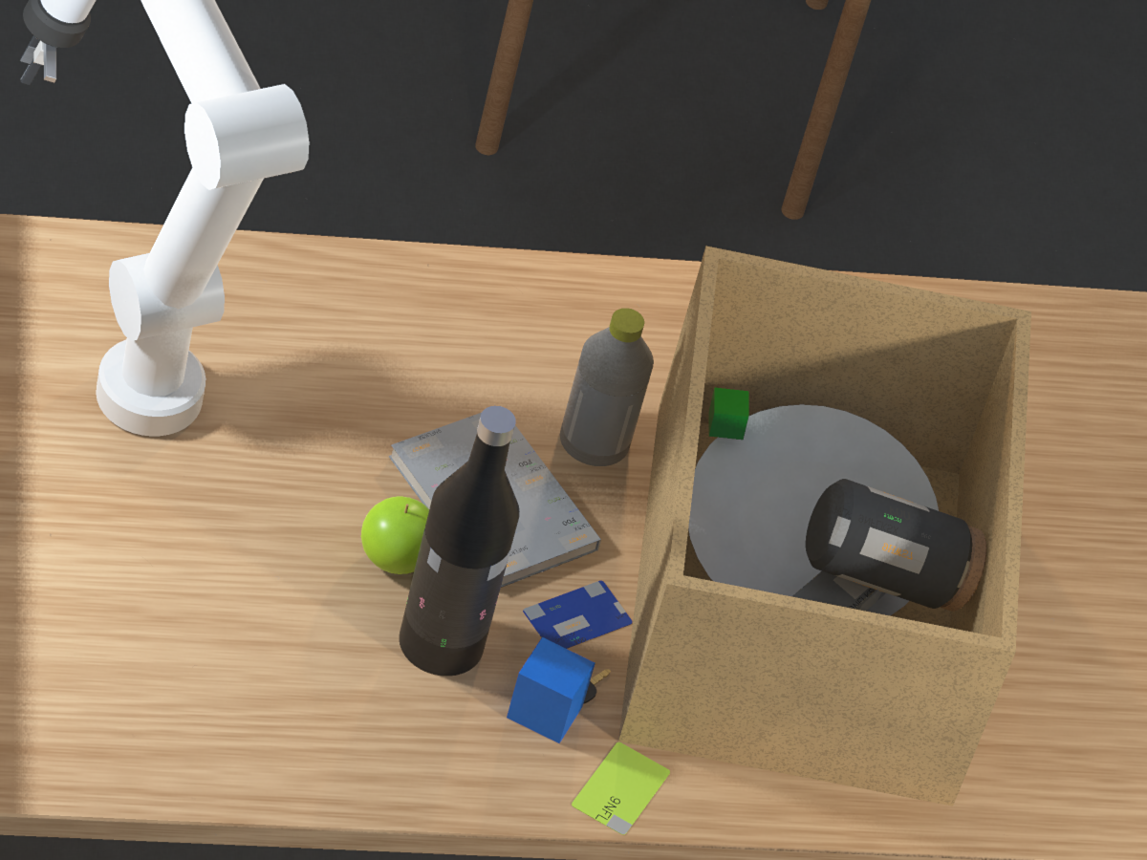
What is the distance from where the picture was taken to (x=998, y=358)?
4.117 meters

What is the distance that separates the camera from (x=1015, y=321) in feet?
13.384

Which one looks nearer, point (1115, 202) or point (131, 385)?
point (131, 385)

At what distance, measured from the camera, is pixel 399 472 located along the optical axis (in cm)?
411.8

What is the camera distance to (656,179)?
5510 millimetres

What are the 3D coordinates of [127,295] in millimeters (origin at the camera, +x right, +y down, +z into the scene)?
(-392, -118, 3990)

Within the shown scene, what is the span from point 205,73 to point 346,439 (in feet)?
1.544

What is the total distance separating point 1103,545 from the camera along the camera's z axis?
4.215 meters

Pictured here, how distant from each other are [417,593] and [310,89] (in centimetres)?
168.8

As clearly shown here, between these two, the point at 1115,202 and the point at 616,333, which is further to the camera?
the point at 1115,202

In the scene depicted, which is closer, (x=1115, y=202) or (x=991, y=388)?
(x=991, y=388)

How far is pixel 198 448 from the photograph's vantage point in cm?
409.4

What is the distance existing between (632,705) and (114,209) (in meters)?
1.592

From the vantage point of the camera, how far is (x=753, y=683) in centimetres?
388.3

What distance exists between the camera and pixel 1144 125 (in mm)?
5730

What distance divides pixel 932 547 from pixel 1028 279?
160.3 cm

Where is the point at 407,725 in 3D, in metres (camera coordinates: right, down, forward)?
(-0.144, 0.256, 3.930)

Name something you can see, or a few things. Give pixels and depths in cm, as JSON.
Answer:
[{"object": "bottle", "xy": [463, 556], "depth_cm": 385.1}]
